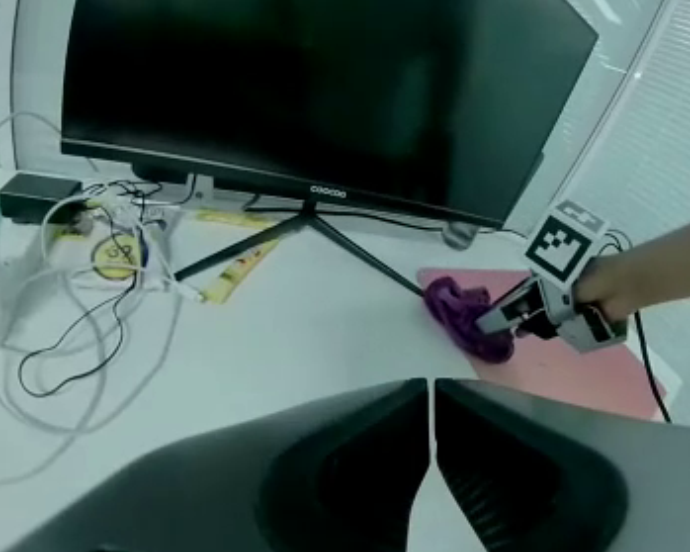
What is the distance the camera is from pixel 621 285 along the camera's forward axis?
21.6 cm

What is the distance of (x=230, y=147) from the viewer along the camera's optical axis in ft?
0.997

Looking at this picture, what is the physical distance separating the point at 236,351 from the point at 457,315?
261mm

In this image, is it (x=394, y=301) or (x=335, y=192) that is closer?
(x=335, y=192)

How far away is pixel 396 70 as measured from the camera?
276 millimetres

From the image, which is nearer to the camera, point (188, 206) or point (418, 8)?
point (418, 8)

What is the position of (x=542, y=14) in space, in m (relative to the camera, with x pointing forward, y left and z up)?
(0.234, -0.230, 0.333)

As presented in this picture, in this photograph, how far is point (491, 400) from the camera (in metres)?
0.082

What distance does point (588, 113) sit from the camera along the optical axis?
568 mm

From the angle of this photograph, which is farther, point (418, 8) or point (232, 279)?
point (232, 279)

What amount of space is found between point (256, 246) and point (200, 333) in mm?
146

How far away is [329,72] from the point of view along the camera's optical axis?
0.269 m

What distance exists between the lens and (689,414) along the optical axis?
409mm

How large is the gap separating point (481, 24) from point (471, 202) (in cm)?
25.3

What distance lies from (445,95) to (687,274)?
0.326m

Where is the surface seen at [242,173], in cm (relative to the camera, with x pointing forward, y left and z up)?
(32.4, 11.6, 10.9)

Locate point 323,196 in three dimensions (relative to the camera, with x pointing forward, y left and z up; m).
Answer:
(0.361, 0.028, 0.095)

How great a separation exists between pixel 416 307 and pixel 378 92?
0.287m

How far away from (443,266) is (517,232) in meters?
0.465

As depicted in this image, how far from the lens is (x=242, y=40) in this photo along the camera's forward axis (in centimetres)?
23.8

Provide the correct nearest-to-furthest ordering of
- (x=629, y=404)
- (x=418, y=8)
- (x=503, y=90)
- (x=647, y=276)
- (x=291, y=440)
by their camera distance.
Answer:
1. (x=291, y=440)
2. (x=647, y=276)
3. (x=418, y=8)
4. (x=503, y=90)
5. (x=629, y=404)

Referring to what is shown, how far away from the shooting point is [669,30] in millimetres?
339

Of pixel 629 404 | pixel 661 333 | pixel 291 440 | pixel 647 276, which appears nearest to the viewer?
pixel 291 440
